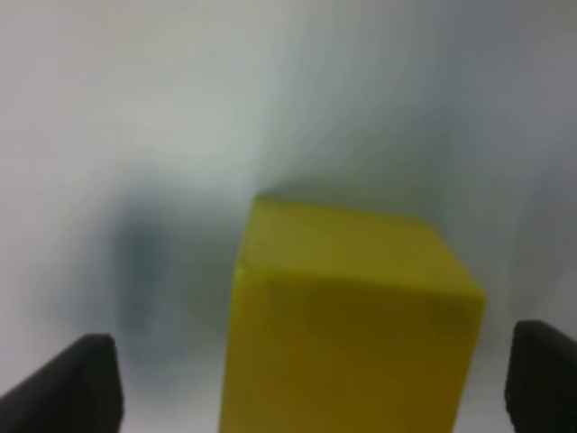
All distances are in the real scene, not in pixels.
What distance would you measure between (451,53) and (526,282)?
0.05 meters

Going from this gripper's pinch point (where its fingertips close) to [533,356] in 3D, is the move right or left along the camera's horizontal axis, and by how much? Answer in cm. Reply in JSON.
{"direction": "right", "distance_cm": 4.5}

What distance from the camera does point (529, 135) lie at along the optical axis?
0.383 ft

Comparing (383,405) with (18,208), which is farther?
(18,208)

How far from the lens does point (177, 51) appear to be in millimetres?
111

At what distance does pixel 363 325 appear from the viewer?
0.290ft

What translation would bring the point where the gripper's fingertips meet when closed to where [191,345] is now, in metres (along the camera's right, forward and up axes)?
(-0.025, 0.008, 0.000)

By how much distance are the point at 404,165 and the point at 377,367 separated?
0.152 ft

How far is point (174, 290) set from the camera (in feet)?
0.41

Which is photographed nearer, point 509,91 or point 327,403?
point 327,403

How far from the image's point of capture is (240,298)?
0.09 m

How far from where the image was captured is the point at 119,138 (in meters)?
0.12

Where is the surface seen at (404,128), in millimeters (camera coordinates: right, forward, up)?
(24, 116, 19)

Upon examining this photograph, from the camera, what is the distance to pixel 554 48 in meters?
0.11

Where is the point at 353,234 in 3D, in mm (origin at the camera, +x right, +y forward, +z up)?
(12, 106, -3)

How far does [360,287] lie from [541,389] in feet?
0.15

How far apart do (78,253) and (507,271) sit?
95 millimetres

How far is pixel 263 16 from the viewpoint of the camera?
11.0 cm

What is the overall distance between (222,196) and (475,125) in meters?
0.06

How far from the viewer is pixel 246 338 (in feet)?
0.29

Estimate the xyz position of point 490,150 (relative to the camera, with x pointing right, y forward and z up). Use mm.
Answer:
(43, 117, 14)

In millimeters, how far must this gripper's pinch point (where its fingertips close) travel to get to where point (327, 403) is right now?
28
